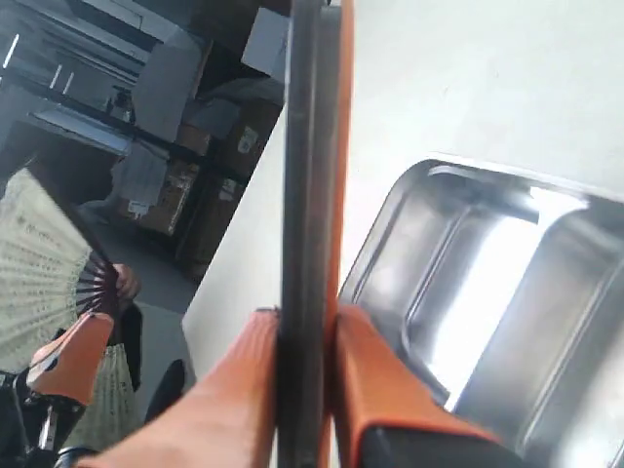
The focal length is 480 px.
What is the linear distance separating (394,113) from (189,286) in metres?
1.36

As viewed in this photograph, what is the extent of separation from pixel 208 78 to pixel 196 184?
0.52 metres

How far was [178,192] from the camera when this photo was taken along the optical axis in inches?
78.83

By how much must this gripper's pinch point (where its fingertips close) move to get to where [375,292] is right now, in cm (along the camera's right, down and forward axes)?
(5.2, 3.1, 26.0)

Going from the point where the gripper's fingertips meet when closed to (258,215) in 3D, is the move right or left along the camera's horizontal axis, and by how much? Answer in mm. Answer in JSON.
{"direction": "left", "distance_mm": 87}

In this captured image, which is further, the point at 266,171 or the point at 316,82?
the point at 266,171

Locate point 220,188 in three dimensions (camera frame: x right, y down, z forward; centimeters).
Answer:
(-37.0, -10.3, 198.2)

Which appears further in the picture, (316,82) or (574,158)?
(574,158)

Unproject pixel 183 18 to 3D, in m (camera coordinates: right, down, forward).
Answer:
(-0.599, -0.925, 2.289)

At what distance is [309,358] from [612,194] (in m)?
0.18

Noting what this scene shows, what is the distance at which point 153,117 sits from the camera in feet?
6.45

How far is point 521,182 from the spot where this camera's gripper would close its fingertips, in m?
0.20

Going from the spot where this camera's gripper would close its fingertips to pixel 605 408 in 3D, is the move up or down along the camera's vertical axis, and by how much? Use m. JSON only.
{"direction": "down", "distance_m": 0.066}

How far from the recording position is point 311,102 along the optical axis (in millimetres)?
90

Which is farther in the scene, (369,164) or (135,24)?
(135,24)

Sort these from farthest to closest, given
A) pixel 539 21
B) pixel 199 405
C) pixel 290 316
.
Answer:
pixel 539 21
pixel 290 316
pixel 199 405

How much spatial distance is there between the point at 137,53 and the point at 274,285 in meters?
2.62

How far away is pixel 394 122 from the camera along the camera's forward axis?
1.777 ft

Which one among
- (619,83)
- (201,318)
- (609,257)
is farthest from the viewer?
(201,318)

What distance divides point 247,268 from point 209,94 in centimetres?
155.6

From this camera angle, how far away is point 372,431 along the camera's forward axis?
6.8 centimetres

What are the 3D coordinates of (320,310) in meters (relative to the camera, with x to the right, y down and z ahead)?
(0.002, 0.019, 0.096)

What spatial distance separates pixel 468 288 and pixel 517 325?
86 mm

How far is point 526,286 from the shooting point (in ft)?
0.85

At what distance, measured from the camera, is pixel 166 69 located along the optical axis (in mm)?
2056

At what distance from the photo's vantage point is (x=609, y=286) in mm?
264

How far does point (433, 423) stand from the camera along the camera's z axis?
0.07 metres
